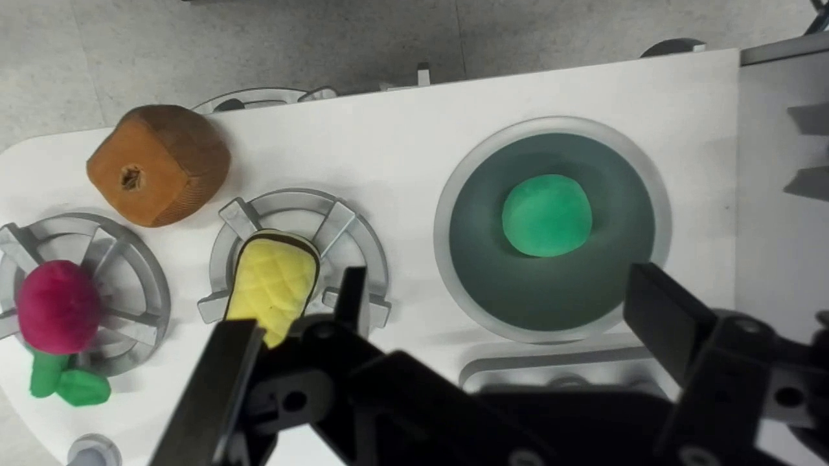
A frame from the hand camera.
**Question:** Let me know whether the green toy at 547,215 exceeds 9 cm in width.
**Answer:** no

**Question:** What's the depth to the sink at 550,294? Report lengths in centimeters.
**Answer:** 36.0

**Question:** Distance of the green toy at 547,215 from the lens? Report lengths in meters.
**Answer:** 0.347

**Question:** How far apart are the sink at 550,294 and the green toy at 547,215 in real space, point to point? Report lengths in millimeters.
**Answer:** 61

